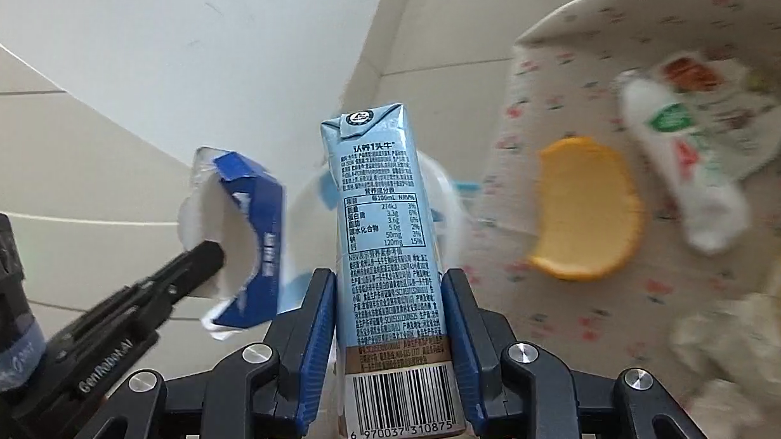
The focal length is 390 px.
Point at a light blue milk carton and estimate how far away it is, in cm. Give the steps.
Pixel: (386, 237)
Endpoints: (338, 282), (440, 267)
Span in the image = √((440 - 338)² + (282 - 267)²) = 103 px
Real span ≈ 2.9 cm
Distance = focal length × real span / span in the image = 390 × 2.9 / 103 = 11.0 cm
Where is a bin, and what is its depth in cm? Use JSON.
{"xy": [306, 203], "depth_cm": 37.0}
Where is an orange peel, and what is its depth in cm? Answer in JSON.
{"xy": [582, 207], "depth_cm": 19.6}
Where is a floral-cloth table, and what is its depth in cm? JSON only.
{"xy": [546, 90], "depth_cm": 25.8}
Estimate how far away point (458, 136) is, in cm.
68.8
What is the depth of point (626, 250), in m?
0.17
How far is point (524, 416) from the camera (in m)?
0.06
